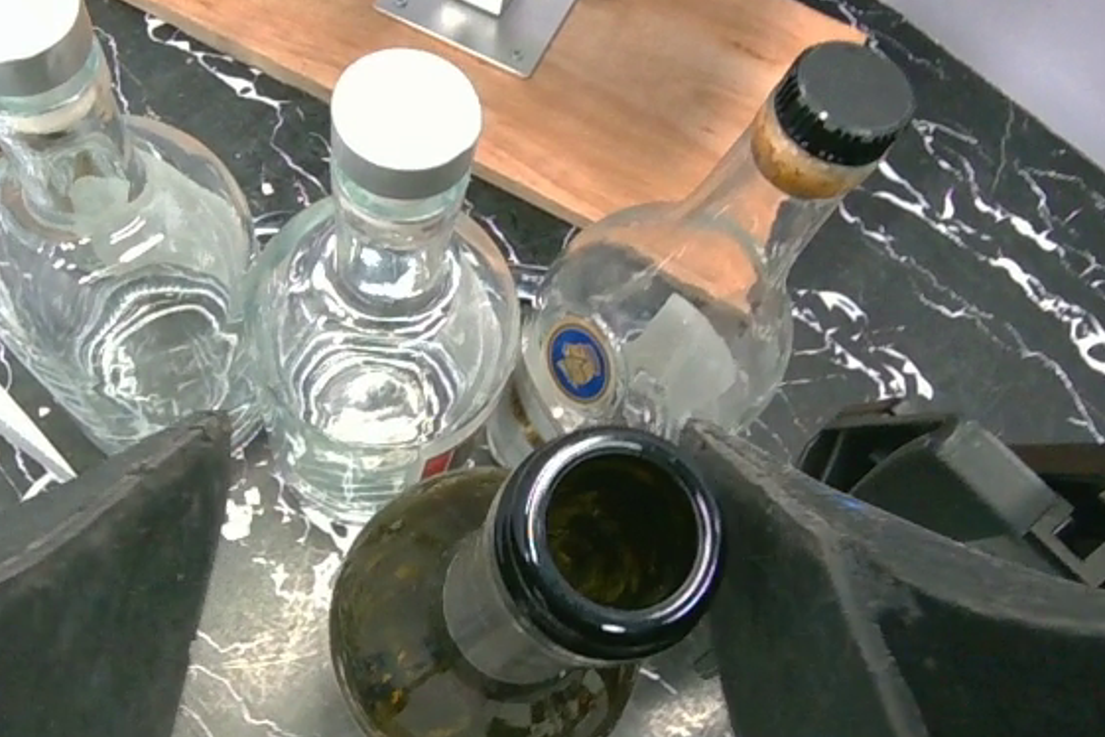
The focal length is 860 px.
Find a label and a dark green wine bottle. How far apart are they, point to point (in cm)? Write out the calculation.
Label: pixel (580, 359), depth ≈ 27.6 cm
Dark green wine bottle: pixel (528, 576), depth ≈ 10.1 cm
Difference in the image plane ≈ 3.6 cm
Depth difference = 27.6 - 10.1 = 17.5 cm
Straight-line distance = √(difference in the image plane² + depth difference²) = √(3.6² + 17.5²) = 17.9 cm
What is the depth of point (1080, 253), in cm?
50.1
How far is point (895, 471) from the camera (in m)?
0.169
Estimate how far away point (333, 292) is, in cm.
25.0
